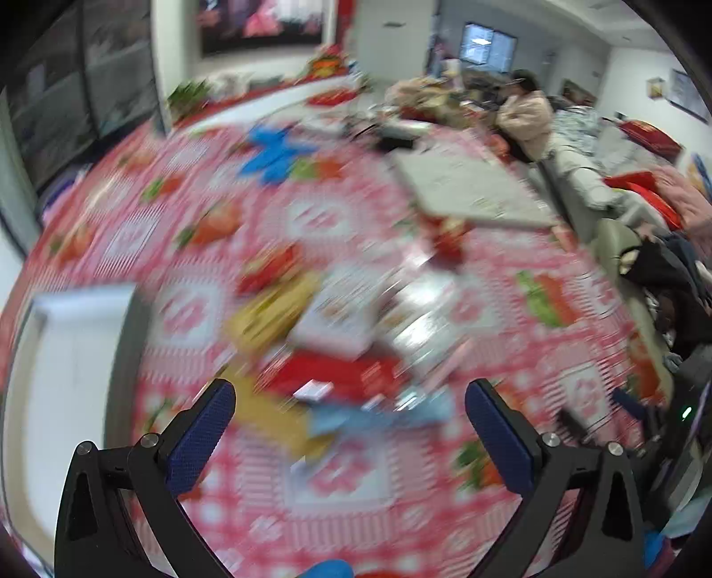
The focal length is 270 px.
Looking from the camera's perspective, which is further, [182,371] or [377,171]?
[377,171]

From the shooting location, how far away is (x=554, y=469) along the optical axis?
0.047 meters

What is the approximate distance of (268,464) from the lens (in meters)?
0.149

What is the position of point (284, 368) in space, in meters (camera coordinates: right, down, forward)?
(-0.042, 0.042, 0.169)

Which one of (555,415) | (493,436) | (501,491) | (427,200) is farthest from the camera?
(427,200)

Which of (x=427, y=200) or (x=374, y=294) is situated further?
(x=427, y=200)

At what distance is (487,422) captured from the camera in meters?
0.083

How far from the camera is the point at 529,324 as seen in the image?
22.8 centimetres

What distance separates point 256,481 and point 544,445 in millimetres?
162

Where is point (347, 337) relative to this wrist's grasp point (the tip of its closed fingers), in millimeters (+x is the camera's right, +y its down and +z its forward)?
(-1, -13, 48)

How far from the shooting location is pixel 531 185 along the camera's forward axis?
5.391 ft

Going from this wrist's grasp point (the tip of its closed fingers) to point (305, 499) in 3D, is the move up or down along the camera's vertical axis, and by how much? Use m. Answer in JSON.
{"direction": "down", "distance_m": 0.088}

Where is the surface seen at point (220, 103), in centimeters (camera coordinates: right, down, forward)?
(-94.7, -146.4, 144.0)

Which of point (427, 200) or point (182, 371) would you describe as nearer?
point (182, 371)

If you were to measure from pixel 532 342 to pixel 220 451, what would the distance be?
27.7 centimetres

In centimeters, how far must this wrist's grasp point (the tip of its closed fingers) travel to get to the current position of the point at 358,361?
4.3

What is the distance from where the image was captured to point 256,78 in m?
1.608

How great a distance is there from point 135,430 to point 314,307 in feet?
0.568

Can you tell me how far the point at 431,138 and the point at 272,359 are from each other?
532mm

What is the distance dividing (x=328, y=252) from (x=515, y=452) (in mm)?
228

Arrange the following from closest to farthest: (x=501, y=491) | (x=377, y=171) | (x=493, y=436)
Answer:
1. (x=493, y=436)
2. (x=501, y=491)
3. (x=377, y=171)

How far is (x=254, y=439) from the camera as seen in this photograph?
0.518ft

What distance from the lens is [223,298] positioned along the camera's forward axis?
21.9cm

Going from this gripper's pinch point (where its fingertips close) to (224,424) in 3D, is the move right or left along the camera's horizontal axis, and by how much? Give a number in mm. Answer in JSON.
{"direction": "left", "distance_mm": 49}

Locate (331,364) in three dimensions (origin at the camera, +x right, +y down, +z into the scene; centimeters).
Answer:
(-1.1, 3.9, 16.9)

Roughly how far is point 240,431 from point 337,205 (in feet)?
0.830

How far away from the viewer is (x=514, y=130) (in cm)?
126.5
